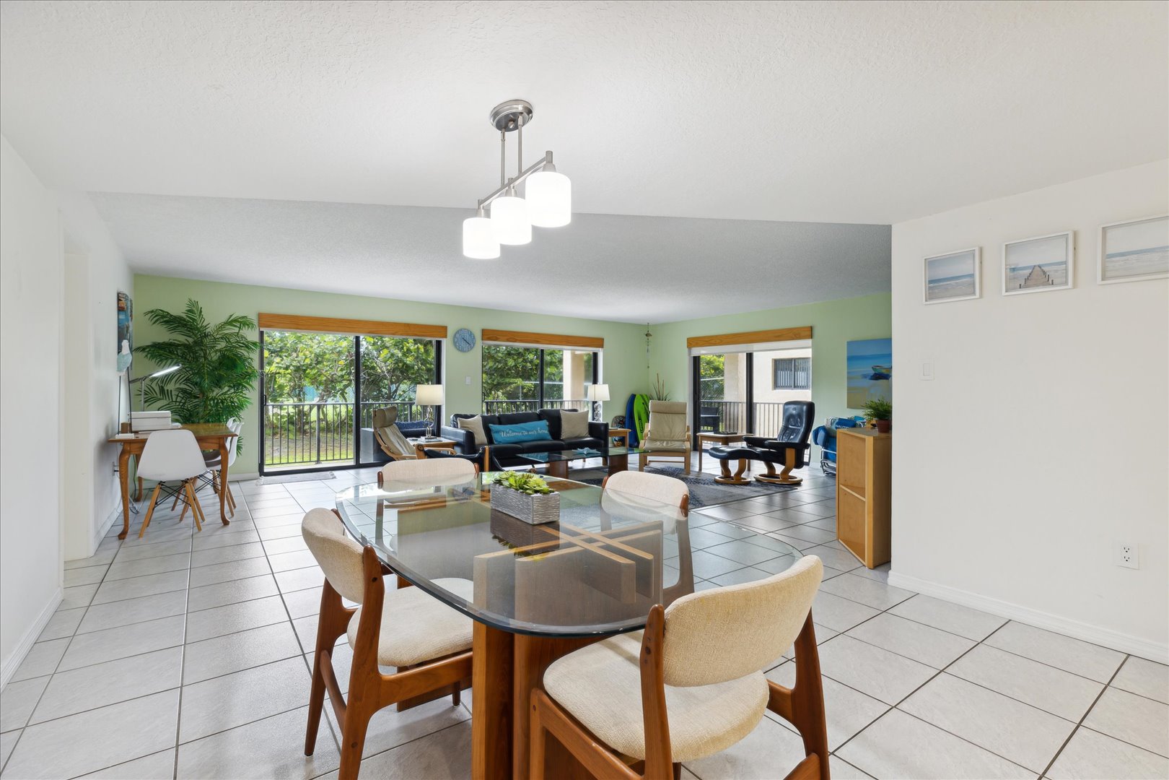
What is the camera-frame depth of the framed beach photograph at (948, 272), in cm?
280.9
